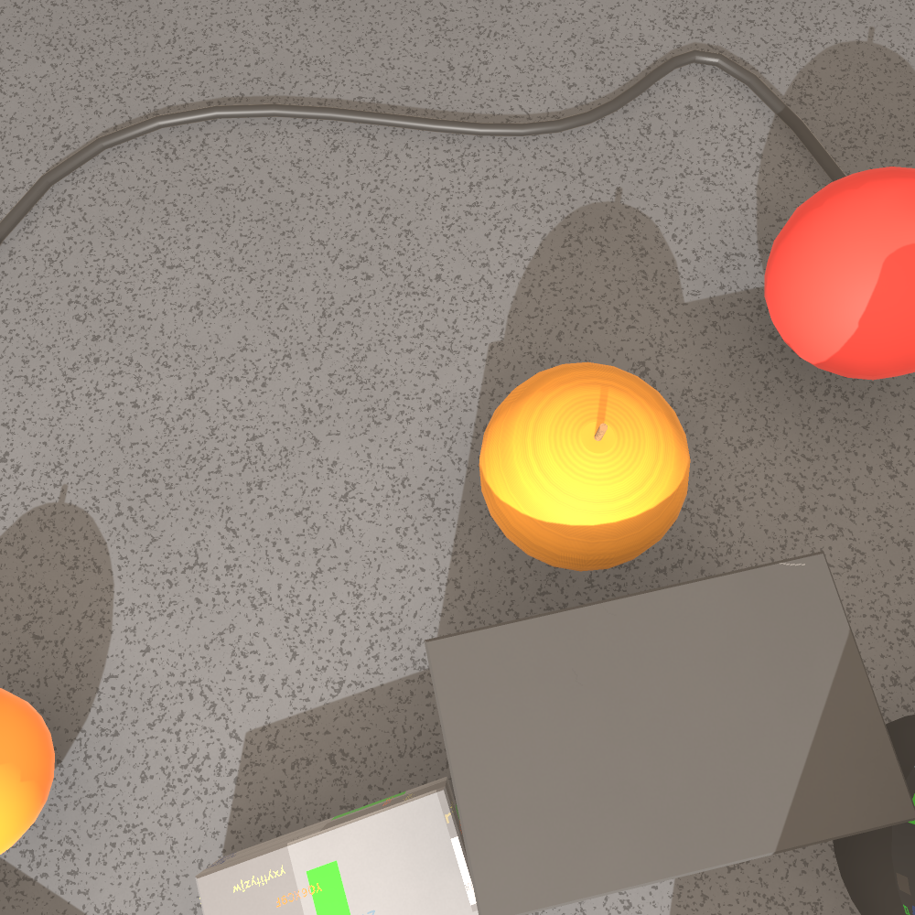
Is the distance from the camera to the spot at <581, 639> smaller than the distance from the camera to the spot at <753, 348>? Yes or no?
yes

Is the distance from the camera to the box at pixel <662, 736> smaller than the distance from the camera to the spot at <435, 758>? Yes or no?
yes

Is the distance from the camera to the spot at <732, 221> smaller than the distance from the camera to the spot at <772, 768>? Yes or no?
no

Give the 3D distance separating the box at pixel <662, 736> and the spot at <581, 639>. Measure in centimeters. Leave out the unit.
3.4

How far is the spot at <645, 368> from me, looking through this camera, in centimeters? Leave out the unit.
32.1

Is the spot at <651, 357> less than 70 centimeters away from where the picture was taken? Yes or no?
yes

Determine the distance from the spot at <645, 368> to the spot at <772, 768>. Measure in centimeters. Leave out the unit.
16.8

